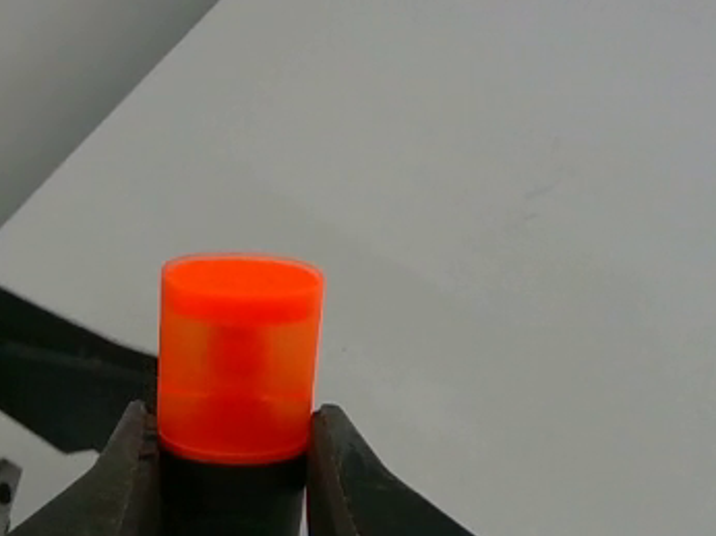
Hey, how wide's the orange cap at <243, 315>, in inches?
To grasp the orange cap at <243, 315>, the gripper must open about 1.0 inches.
